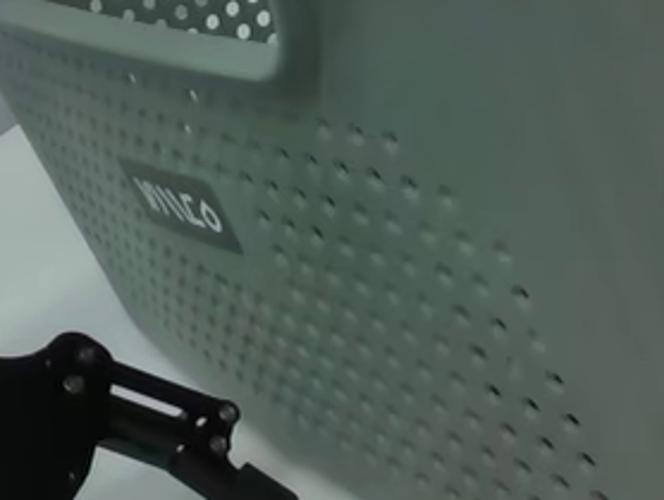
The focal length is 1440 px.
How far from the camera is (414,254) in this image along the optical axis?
0.292m

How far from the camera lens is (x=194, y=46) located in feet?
1.005

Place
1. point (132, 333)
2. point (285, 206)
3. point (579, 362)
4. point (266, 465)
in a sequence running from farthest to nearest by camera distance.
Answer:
point (132, 333) → point (266, 465) → point (285, 206) → point (579, 362)

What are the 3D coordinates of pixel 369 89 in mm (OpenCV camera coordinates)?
(7, -29, 265)

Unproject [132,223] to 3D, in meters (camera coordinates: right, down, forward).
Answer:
(-0.059, -0.008, 0.429)

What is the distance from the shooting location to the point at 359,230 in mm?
303

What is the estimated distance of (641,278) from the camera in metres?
0.248

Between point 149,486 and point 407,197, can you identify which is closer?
point 407,197

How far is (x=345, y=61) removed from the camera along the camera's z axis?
0.263 m

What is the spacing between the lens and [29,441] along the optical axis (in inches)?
13.38

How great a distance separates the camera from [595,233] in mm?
247

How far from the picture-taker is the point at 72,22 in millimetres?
352

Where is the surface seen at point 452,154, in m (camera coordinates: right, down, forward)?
(0.021, -0.017, 0.259)

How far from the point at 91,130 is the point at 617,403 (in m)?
0.185

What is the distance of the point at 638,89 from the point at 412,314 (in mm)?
98

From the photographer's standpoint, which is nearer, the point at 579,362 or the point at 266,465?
the point at 579,362

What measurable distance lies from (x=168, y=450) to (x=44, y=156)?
5.20 inches

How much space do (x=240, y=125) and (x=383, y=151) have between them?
0.160ft

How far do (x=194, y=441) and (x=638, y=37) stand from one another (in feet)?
0.676

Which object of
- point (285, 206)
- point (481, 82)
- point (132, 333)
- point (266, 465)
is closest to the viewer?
point (481, 82)

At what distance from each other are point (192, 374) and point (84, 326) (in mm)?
95

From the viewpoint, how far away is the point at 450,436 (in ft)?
1.085

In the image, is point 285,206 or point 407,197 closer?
point 407,197
